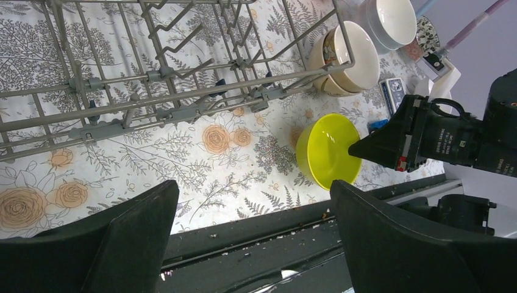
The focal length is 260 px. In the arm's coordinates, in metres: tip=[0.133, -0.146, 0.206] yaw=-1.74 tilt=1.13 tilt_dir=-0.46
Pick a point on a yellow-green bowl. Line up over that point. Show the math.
Yellow-green bowl: pixel (327, 164)
Where the gripper would land: (171, 189)
Gap right in the picture ~ 0.238 m
Gap up in the picture ~ 0.043 m
Picture right, in the arm's axes = (cos(yaw), sin(yaw)) = (cos(-1.74), sin(-1.74)) = (-0.168, -0.986)
Picture up, in the arm's axes = (-sin(yaw), cos(yaw)) = (0.986, -0.168)
Move = gap right * picture right + gap up * picture up = 0.238 * (-0.168, -0.986) + 0.043 * (0.986, -0.168) = (0.002, -0.242) m
New position = tip + move = (0.133, -0.146) + (0.002, -0.242) = (0.135, -0.388) m
Distance to move = sqrt(0.002**2 + (-0.242)**2) = 0.242 m
Lined up before the move (within 0.02 m)? 0.242 >= 0.02, so no
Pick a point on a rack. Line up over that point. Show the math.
Rack: pixel (264, 94)
Where the gripper would land: (171, 189)
Gap right in the picture ~ 0.081 m
Gap up in the picture ~ 0.110 m
Picture right, in the arm's axes = (cos(yaw), sin(yaw)) = (cos(-1.74), sin(-1.74)) = (-0.168, -0.986)
Picture up, in the arm's axes = (-sin(yaw), cos(yaw)) = (0.986, -0.168)
Move = gap right * picture right + gap up * picture up = 0.081 * (-0.168, -0.986) + 0.110 * (0.986, -0.168) = (0.095, -0.098) m
New position = tip + move = (0.133, -0.146) + (0.095, -0.098) = (0.228, -0.244) m
Distance to move = sqrt(0.095**2 + (-0.098)**2) = 0.136 m
Lined up before the move (within 0.02 m)? 0.136 >= 0.02, so no
